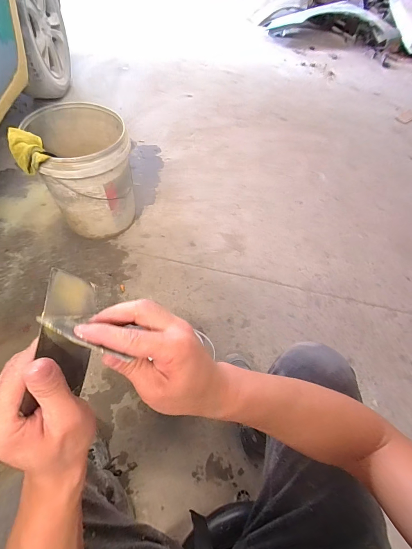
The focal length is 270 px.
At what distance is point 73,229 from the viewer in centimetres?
104.8

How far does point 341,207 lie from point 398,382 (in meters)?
0.761

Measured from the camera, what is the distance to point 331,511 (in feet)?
1.161

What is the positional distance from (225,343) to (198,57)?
220.6 cm

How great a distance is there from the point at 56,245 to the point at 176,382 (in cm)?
99.4

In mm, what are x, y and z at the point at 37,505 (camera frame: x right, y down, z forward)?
(-132, 182, 214)

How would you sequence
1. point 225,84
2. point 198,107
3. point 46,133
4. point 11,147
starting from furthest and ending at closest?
point 225,84 → point 198,107 → point 46,133 → point 11,147

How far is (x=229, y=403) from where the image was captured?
25.0 centimetres

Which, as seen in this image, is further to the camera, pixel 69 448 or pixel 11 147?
pixel 11 147

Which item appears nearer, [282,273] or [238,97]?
[282,273]

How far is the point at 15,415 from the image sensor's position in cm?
18.8

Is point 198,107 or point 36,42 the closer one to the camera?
point 36,42

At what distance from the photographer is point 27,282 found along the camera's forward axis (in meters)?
0.957

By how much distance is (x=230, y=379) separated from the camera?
0.262 meters

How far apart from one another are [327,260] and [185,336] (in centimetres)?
100.6

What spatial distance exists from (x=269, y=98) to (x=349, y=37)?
1139 mm

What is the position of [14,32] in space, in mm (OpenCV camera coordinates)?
(-718, -911, 1024)

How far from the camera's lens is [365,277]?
3.471ft

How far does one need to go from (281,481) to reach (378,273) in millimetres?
925

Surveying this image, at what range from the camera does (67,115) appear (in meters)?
0.887

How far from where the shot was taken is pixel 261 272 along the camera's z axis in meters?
1.038

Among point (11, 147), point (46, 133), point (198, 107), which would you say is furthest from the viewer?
point (198, 107)

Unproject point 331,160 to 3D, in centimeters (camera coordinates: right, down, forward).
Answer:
(61.5, -55.9, 133.6)
